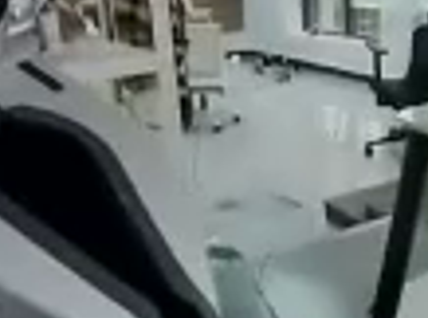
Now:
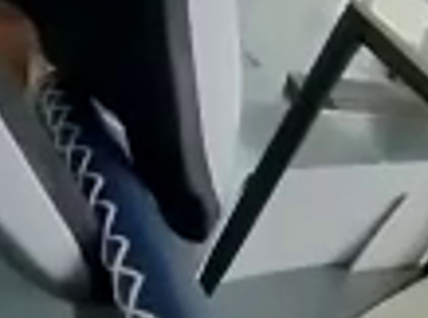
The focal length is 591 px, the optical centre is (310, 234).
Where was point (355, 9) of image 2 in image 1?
[410, 131]
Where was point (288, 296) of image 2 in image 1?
out of view
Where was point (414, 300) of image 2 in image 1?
out of view
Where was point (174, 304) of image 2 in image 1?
moved
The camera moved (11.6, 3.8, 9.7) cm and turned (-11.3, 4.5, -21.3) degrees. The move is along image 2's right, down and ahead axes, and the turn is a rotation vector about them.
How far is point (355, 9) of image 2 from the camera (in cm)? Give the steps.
Same point in image 1: (410, 131)
Lens distortion: too large to triangulate
Estimated depth ≈ 77.6 cm
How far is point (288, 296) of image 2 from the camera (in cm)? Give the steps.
Same point in image 1: out of view, so can't triangulate
Estimated depth ≈ 139.4 cm
